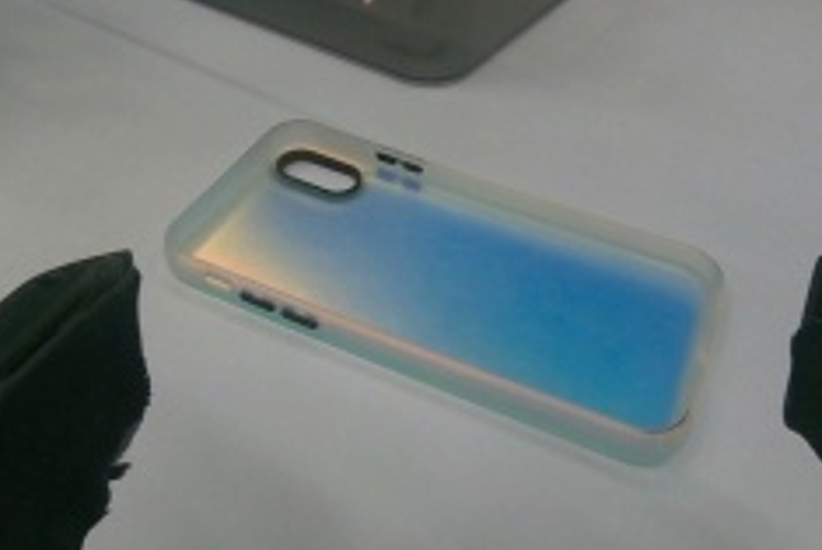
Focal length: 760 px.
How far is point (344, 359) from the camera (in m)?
0.20
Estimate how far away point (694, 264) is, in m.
0.22
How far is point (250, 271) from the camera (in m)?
0.22
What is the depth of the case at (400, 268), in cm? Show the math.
Physical span ≈ 15.3 cm
Opposite edges: (197, 200), (698, 368)
Apparent span = √((698 − 197)² + (368 − 200)²) = 528 px
Depth = focal length × physical span ÷ apparent span = 760 × 15.3 ÷ 528 = 22.0 cm
